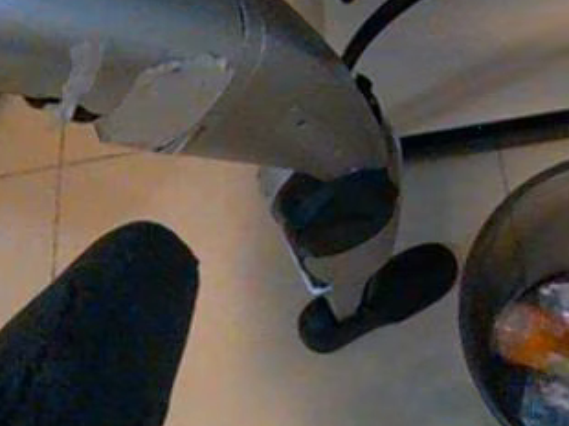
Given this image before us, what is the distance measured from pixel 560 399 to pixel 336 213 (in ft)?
1.138

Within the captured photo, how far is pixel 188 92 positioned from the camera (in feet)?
0.969

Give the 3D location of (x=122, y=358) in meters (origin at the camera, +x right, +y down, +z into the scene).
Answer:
(-0.016, 0.015, 0.080)

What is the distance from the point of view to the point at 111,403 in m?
0.076

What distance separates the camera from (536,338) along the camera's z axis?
69.9cm

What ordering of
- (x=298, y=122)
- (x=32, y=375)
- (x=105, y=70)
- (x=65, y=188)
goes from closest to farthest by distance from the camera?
(x=32, y=375) → (x=105, y=70) → (x=298, y=122) → (x=65, y=188)

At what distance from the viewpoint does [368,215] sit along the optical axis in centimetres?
49.2

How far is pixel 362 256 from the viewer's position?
0.539 meters

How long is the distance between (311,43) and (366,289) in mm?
456

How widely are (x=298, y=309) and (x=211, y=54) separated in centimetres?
57.7

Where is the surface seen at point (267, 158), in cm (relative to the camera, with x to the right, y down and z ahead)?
(-0.8, -2.8, 38.7)

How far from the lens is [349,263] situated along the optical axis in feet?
1.777

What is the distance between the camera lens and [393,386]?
2.539ft

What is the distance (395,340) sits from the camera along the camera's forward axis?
787 mm

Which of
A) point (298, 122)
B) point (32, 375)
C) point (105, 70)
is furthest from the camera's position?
point (298, 122)

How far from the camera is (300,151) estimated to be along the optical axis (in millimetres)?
400

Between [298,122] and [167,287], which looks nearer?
[167,287]

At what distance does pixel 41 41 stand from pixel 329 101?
0.165 m

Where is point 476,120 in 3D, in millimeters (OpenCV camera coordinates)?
(220, -107, 833)

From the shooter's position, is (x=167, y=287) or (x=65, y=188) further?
(x=65, y=188)

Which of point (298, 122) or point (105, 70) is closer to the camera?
point (105, 70)

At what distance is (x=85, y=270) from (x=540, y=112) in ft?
2.627

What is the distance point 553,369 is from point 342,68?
439 mm
